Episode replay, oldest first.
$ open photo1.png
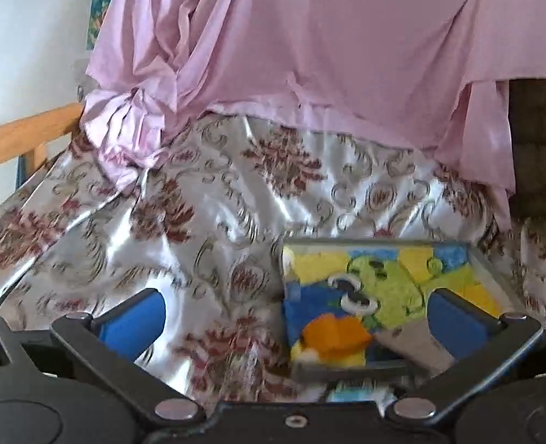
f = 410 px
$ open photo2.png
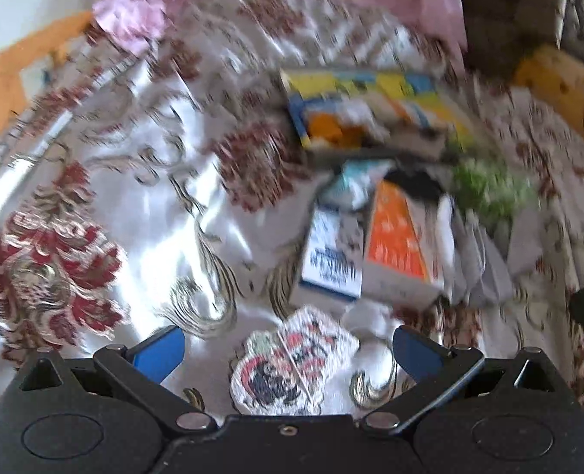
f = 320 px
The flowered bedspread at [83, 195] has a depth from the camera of 22.6 cm.
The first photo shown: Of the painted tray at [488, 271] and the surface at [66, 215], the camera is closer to the surface at [66, 215].
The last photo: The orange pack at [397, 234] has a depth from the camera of 29.6 cm.
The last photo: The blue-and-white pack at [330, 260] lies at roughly 27.4 cm from the camera.
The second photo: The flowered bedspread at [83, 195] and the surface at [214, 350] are 16.6 cm apart.
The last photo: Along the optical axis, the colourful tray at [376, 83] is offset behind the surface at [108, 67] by 14.4 cm.
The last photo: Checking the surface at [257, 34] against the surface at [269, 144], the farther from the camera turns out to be the surface at [257, 34].
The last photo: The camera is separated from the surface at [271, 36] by 57.7 cm.
